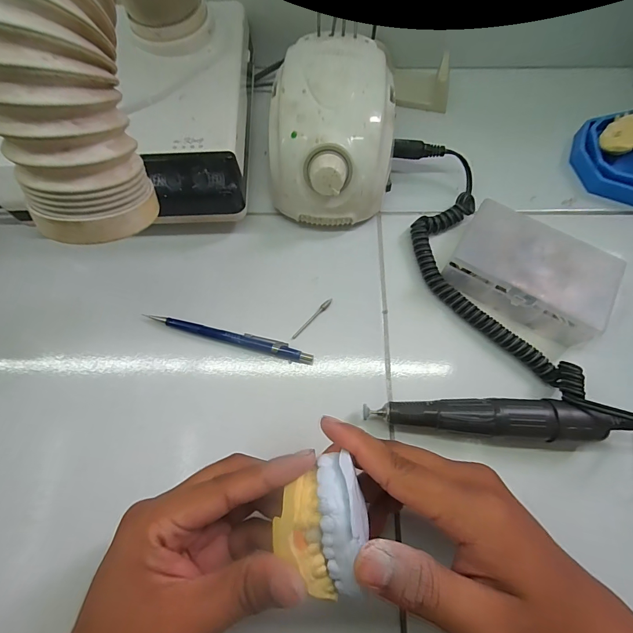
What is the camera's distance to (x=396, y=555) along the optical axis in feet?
0.50

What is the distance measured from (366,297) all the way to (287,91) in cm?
17.3

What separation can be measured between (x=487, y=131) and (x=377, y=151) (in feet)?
0.65

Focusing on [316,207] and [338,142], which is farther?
[316,207]

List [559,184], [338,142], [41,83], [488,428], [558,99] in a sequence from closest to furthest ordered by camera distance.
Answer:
[41,83] → [488,428] → [338,142] → [559,184] → [558,99]

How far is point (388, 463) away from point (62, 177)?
0.21 meters

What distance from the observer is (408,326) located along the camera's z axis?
0.936 ft

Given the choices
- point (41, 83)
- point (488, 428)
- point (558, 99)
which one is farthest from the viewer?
point (558, 99)

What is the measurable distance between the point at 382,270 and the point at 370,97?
0.13m

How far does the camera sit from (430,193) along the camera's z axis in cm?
33.1

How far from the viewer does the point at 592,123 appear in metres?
0.33

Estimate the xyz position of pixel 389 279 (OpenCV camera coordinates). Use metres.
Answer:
(0.063, -0.031, 0.300)

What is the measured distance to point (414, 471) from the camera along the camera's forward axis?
0.17 meters

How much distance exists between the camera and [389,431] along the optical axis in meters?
0.26

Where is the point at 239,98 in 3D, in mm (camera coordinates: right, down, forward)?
(-64, -179, 289)

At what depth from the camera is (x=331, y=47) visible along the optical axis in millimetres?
281

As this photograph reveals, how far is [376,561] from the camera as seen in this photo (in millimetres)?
149

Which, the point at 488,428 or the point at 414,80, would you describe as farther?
the point at 414,80

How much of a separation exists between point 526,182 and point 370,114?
0.594 feet

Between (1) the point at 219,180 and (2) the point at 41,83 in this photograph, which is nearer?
(2) the point at 41,83

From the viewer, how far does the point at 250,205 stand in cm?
31.8

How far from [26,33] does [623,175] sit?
41.7cm

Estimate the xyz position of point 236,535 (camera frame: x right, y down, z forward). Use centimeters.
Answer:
(-4.5, 12.5, 19.9)
